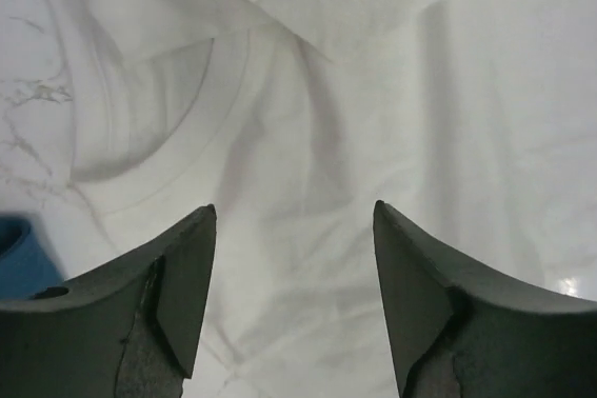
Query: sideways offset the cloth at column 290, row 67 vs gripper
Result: left 0.002 metres
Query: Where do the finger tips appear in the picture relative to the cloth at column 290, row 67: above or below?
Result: below
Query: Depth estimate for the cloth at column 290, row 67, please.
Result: 0.226 metres
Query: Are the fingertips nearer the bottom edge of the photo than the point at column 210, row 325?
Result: no
